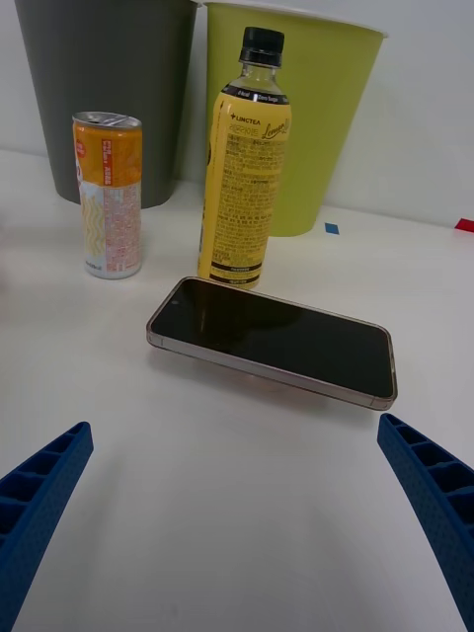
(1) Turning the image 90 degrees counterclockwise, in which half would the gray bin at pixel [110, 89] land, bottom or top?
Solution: bottom
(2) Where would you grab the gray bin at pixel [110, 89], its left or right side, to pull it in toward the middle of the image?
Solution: right
